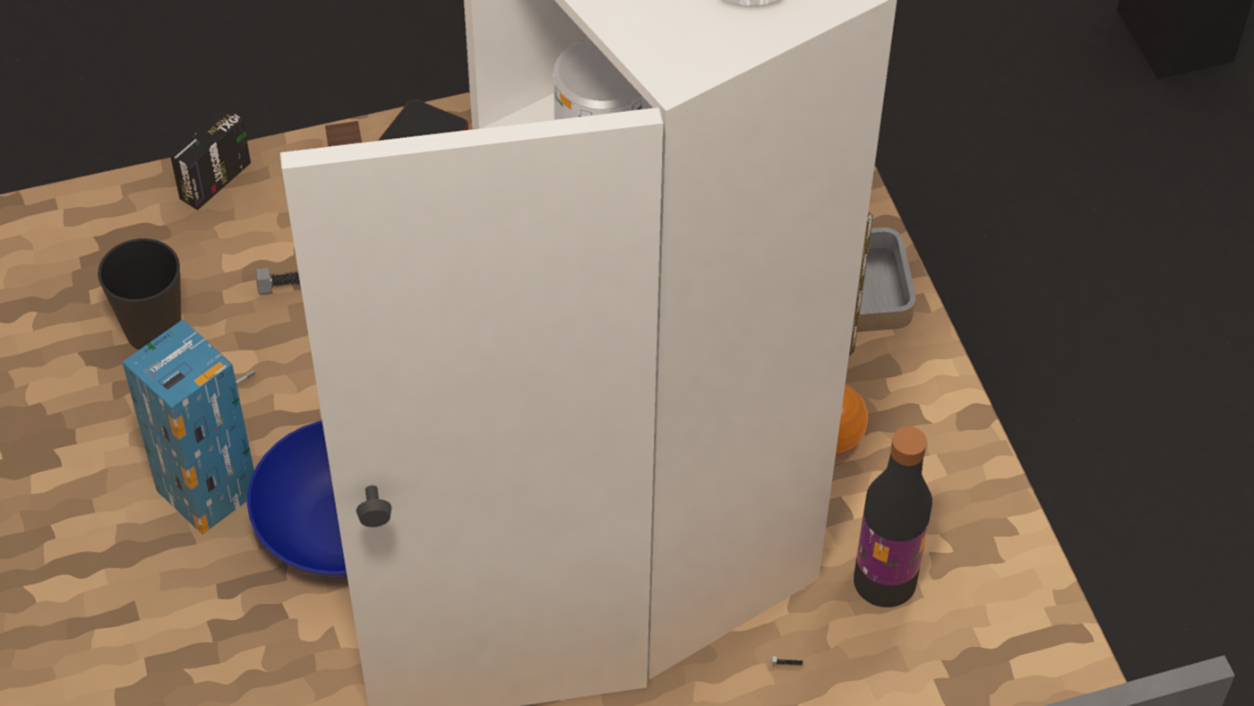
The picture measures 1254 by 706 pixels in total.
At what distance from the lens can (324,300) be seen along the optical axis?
1698mm

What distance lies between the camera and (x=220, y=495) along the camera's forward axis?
2.299m

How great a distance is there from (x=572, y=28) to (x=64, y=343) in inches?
31.05

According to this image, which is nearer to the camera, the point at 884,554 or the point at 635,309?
the point at 635,309

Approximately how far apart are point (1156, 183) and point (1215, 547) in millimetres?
659

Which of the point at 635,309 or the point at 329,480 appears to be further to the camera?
the point at 329,480

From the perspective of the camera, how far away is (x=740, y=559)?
2163mm

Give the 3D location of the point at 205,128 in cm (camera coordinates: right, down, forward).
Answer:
(-44.0, -23.4, 253.6)

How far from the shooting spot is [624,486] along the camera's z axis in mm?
1948

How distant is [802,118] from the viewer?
5.636ft

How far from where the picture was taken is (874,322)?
96.84 inches

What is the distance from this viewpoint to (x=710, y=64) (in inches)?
64.57

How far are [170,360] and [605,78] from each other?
57.2 centimetres

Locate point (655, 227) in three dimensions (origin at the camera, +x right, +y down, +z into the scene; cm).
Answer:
(2.0, -8.8, 169.4)

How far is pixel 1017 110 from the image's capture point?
3.812 m

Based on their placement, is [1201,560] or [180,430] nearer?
[180,430]

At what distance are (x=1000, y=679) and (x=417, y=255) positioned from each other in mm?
824

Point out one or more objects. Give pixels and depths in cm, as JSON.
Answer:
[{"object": "box", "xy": [210, 159], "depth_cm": 253.1}]
